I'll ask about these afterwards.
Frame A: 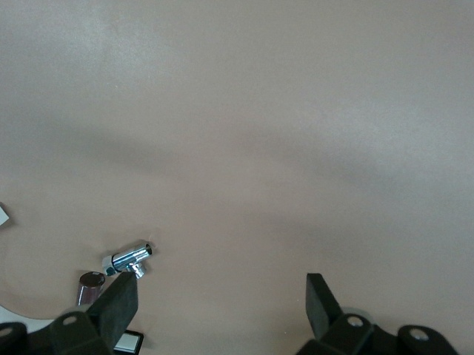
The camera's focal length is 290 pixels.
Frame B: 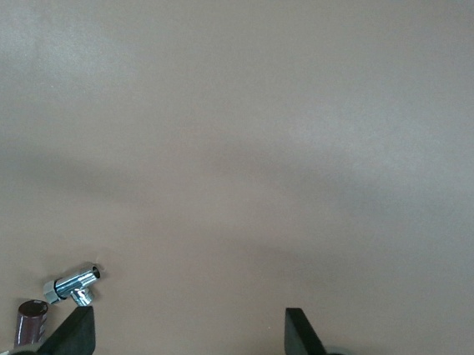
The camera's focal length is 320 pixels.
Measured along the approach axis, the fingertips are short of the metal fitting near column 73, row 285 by 6.8 inches.
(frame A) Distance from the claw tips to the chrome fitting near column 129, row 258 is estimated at 8.7 inches.
